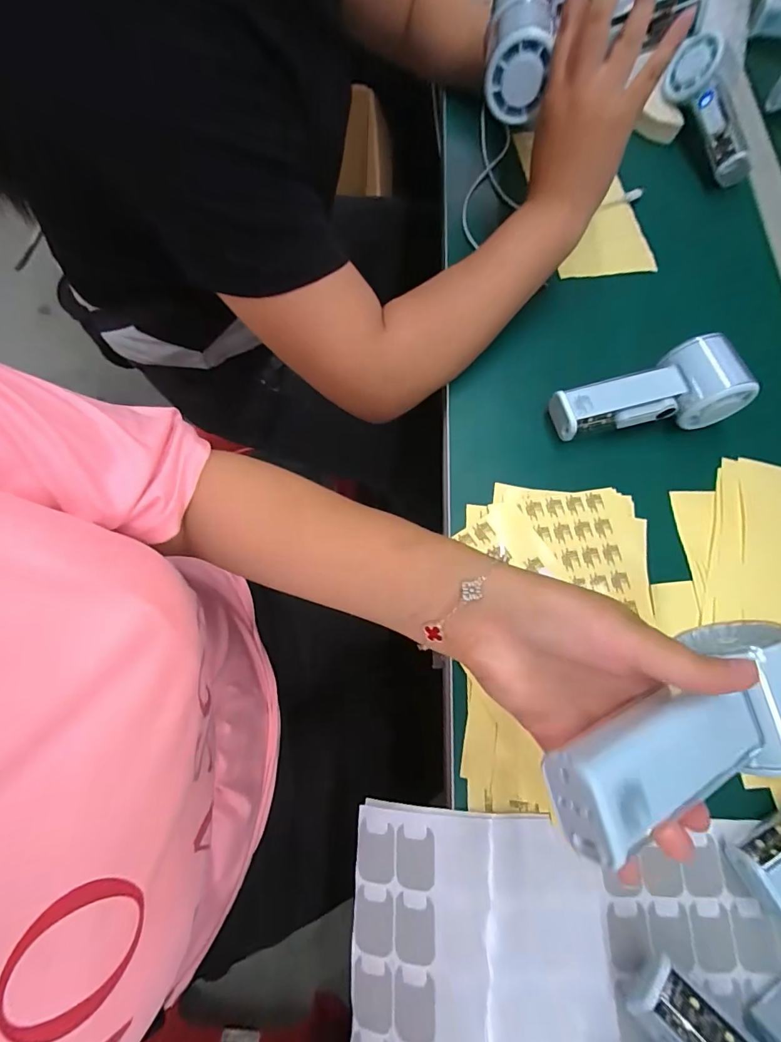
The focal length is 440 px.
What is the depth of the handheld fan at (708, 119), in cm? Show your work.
Edges: (689, 36), (722, 189)
Real size ≈ 16.9 cm
Size in the image = sqrt((722 - 689)^2 + (189 - 36)^2) = 157 px
Distance = focal length * real size / size in the image = 440 * 16.9 / 157 = 47.4 cm
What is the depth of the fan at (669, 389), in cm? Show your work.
Edges: (559, 438), (746, 365)
Real size ≈ 16.7 cm
Size in the image = sqrt((746 - 559)^2 + (438 - 365)^2) = 201 px
Distance = focal length * real size / size in the image = 440 * 16.7 / 201 = 36.6 cm
